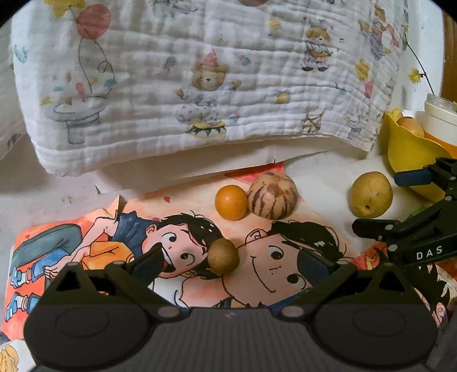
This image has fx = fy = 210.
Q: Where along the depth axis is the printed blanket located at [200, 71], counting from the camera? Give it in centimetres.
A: 14 cm.
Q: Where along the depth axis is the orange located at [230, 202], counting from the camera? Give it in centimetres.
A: 21 cm.
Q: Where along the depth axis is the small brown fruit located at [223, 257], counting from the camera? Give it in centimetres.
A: 16 cm.
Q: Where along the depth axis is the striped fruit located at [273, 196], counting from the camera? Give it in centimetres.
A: 20 cm.
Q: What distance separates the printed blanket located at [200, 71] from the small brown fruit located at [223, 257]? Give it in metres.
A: 0.15 m.
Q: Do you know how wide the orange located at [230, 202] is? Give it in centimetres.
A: 3 cm.
